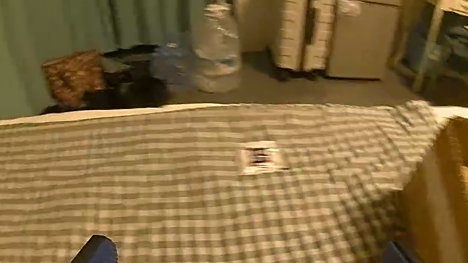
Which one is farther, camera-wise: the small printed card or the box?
The small printed card.
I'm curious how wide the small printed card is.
Approximately 65 mm.
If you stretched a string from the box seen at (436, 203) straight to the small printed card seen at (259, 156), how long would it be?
Approximately 256 mm.
